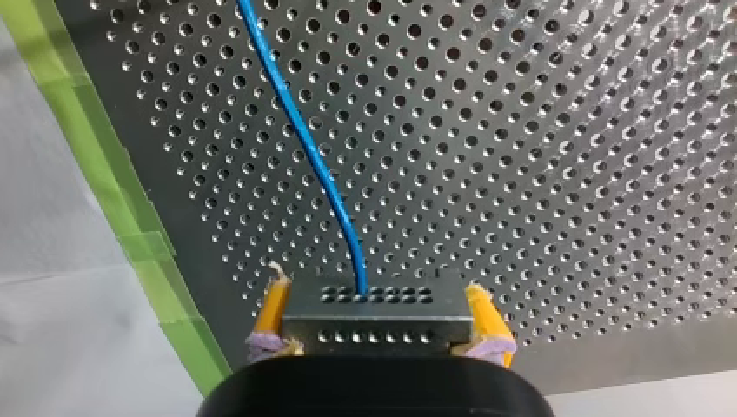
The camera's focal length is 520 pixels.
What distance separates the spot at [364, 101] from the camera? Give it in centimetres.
Approx. 35.0 cm.
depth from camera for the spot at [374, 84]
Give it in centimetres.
Approx. 34.4 cm.
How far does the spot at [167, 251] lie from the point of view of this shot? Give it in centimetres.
Approx. 42.9 cm.
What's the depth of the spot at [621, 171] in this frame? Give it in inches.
Approx. 14.2 in.
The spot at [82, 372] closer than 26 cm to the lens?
No.
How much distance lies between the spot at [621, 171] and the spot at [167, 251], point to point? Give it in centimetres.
Approx. 35.0 cm.
